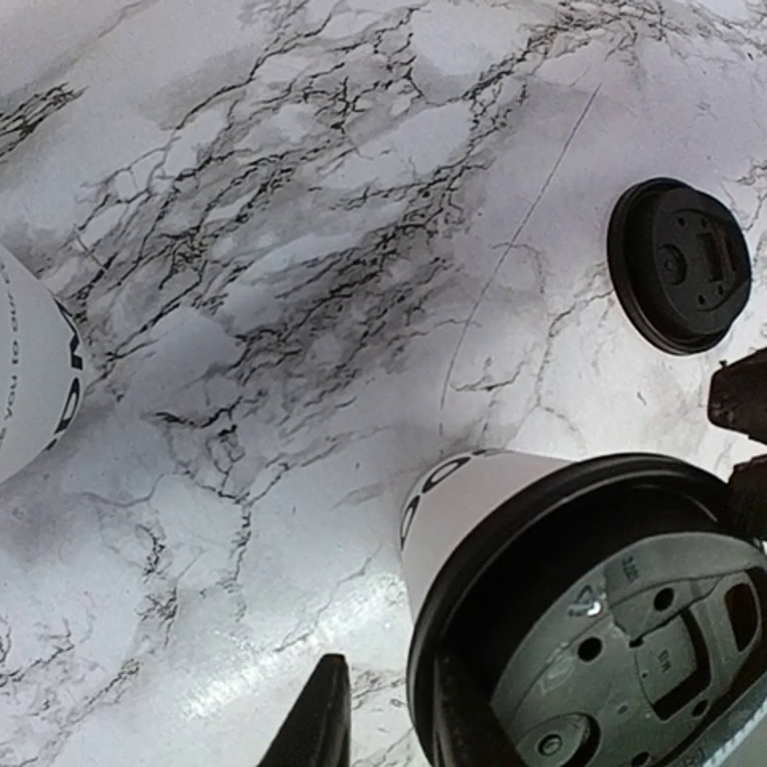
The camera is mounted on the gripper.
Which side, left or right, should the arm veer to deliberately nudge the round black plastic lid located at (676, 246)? right
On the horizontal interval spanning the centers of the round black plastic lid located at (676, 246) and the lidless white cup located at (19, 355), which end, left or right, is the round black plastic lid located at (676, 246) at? right
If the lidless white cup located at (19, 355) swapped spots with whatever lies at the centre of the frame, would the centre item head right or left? left
